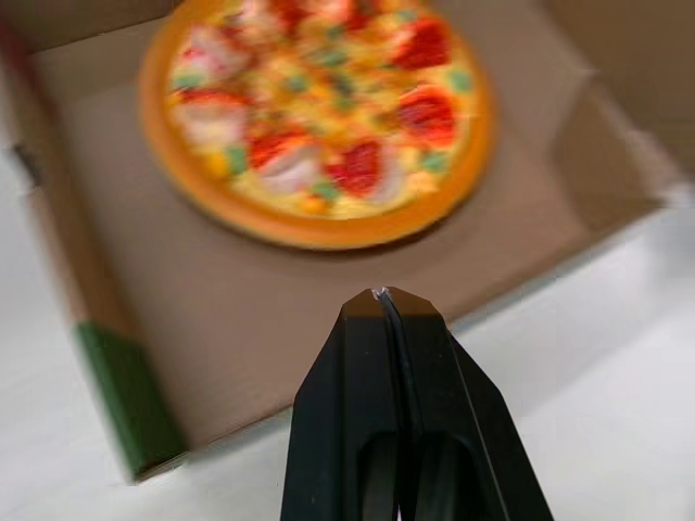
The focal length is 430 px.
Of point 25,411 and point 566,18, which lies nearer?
point 25,411

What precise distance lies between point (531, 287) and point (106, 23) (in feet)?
0.823

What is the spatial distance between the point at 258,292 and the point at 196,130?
0.076 metres

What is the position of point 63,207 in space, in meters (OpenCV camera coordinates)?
(-0.106, -0.020, 0.157)

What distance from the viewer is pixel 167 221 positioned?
190 mm

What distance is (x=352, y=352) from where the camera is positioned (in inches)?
2.72

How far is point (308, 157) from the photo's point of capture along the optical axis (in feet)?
0.605

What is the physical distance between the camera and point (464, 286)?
0.192m

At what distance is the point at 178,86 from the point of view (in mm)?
193

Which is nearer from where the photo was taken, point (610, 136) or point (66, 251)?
point (66, 251)

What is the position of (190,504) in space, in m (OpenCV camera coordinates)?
(-0.058, 0.088, 0.154)

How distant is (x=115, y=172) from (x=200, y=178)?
5.0 cm

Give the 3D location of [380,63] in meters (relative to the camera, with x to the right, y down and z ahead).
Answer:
(0.016, -0.098, 0.210)

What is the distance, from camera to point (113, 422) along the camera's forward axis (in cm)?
11.7

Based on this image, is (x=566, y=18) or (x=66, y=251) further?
(x=566, y=18)

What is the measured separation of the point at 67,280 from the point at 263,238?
0.228ft

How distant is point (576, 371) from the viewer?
7.31 inches

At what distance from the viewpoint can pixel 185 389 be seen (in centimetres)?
16.6

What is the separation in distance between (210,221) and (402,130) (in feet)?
0.316

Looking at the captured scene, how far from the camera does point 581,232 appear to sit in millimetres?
207

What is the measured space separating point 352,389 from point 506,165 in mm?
187
